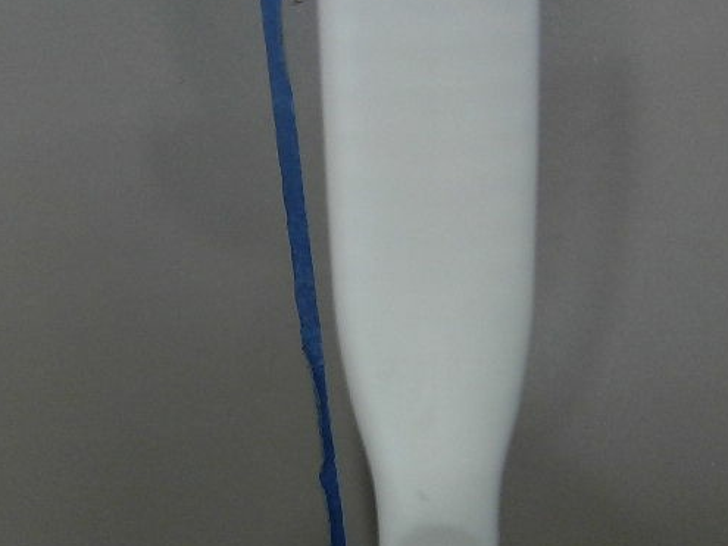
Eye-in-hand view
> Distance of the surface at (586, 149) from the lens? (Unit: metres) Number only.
0.298
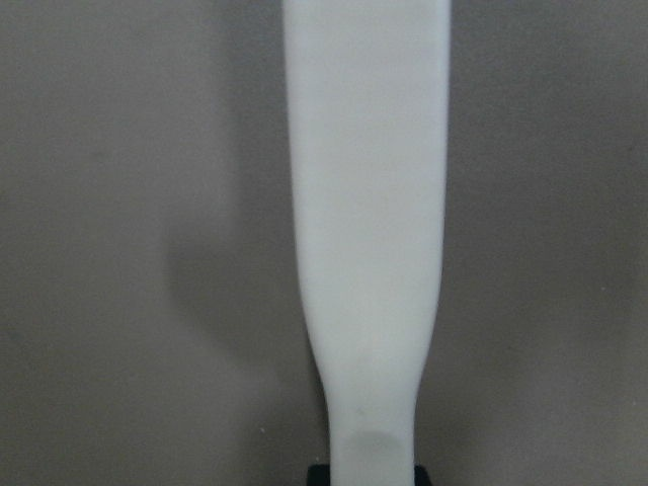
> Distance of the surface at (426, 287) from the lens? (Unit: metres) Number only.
0.120
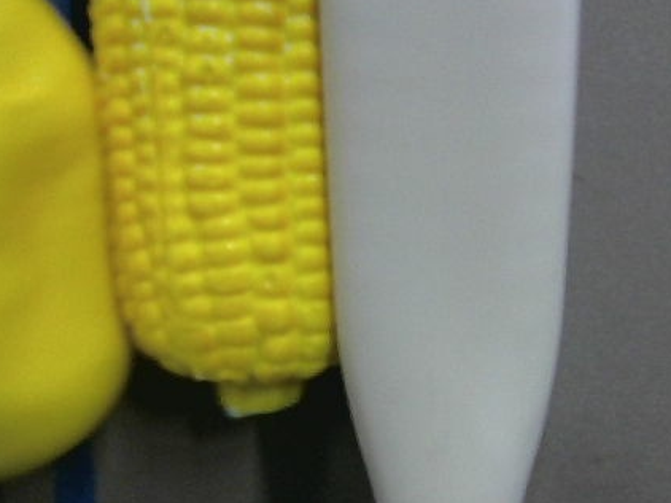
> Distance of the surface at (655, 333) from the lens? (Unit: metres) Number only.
0.179
